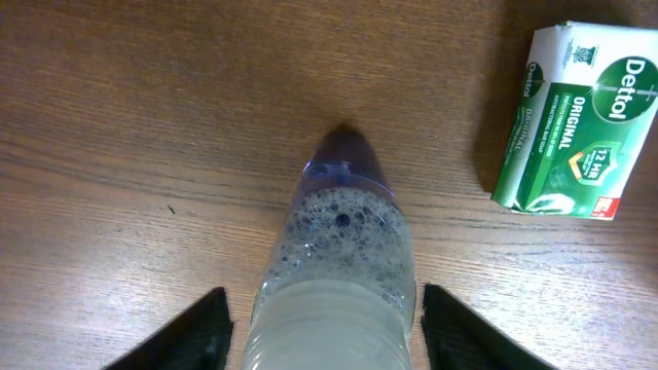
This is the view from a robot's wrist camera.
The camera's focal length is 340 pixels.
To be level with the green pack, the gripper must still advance 7.7 centimeters.
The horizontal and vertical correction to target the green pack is 11.5 centimeters to the right and 3.9 centimeters up.
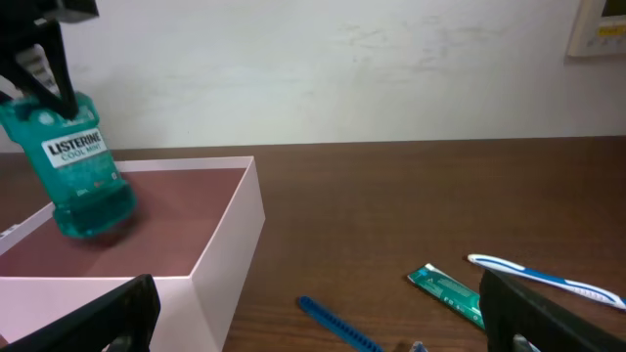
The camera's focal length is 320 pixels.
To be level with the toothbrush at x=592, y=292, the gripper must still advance 13.8 centimeters.
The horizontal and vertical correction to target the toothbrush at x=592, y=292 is 24.6 centimeters to the right and 13.7 centimeters down.
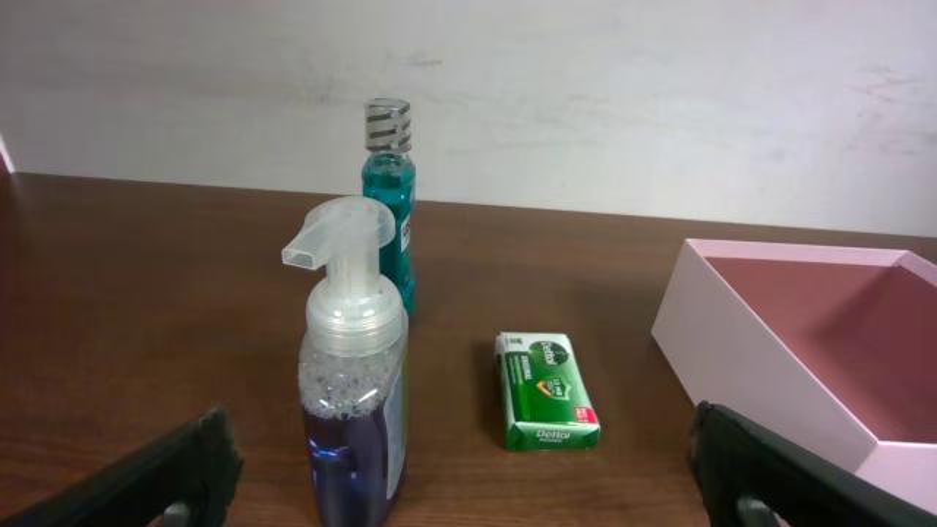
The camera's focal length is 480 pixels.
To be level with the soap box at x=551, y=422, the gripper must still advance 14.6 centimeters.
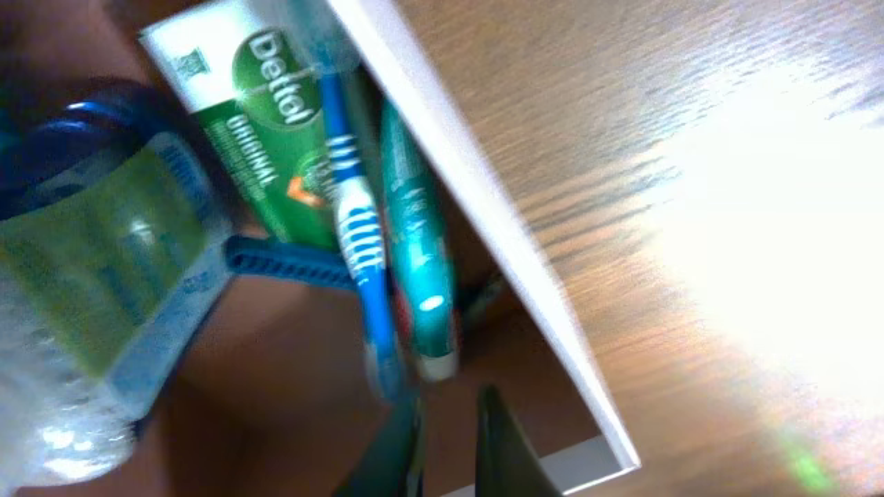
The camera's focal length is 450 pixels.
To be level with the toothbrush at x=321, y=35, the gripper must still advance 7.0 centimeters.
